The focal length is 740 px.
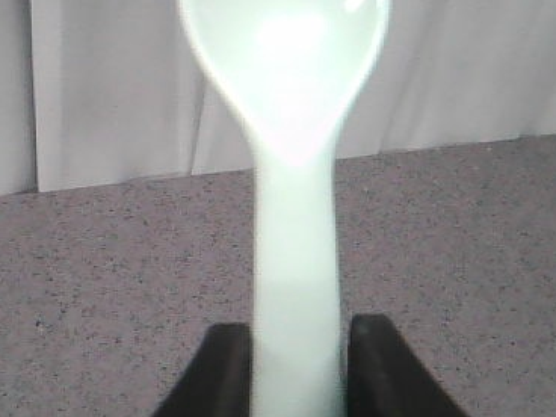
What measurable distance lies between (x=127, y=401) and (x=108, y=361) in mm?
35

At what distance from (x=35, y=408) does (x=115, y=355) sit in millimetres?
64

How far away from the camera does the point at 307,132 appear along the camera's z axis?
0.129m

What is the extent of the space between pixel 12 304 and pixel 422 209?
36.7 centimetres

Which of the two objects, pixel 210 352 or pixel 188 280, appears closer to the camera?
pixel 210 352

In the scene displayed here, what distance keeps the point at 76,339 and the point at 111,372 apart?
39 mm

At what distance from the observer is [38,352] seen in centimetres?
53.6

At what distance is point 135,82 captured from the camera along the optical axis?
23.84 inches

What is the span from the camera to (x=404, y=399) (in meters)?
0.088

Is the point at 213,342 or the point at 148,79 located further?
the point at 148,79

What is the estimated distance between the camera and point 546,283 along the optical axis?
0.654 metres

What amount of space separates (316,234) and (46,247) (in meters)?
0.519

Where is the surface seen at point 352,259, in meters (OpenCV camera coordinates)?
(0.065, 0.044, 0.643)

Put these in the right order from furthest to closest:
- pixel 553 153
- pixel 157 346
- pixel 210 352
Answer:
pixel 553 153 > pixel 157 346 > pixel 210 352

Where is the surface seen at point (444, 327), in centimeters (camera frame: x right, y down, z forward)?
(13.6, 9.6, 60.5)

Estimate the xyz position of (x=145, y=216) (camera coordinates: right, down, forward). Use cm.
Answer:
(-11.3, 0.7, 64.2)

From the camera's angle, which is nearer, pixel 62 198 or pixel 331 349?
pixel 331 349

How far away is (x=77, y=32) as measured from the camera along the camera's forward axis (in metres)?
0.549

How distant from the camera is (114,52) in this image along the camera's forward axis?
57.6 centimetres

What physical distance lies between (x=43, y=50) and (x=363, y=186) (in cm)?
31.6

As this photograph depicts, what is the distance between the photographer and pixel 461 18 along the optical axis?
0.670 metres

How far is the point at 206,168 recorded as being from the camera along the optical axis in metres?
0.691

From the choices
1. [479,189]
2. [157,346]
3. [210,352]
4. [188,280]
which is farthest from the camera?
[479,189]
